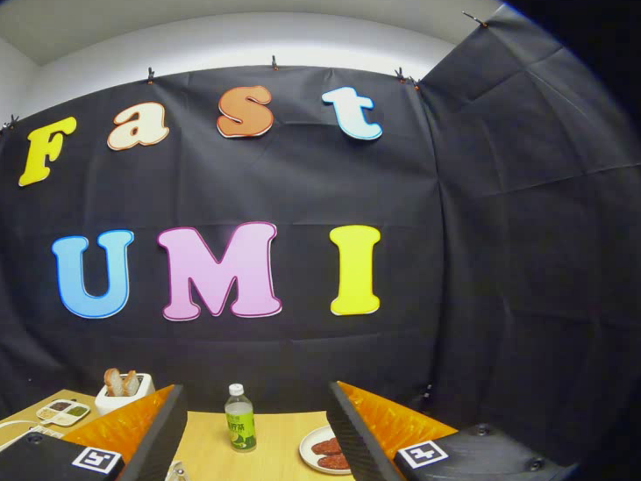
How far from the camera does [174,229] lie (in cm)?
74.0

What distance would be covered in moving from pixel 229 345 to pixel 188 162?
64.1 cm

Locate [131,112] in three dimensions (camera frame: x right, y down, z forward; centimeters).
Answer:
(-62.9, -56.2, 77.4)

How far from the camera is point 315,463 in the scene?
41.9 centimetres

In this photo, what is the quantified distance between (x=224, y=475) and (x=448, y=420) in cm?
79.3

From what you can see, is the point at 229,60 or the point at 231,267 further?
the point at 229,60

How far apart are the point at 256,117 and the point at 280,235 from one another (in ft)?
1.550

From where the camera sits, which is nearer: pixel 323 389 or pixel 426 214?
pixel 323 389

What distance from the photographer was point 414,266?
2.970 feet

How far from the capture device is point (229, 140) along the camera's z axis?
83.1cm

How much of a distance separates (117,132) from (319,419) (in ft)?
4.008

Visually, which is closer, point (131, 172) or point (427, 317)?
point (131, 172)

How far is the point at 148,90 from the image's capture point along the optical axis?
802mm

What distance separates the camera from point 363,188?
35.58 inches

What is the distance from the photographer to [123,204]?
28.36 inches

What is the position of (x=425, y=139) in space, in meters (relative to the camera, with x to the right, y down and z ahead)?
(0.427, -0.454, 1.008)

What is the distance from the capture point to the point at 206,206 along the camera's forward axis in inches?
30.62
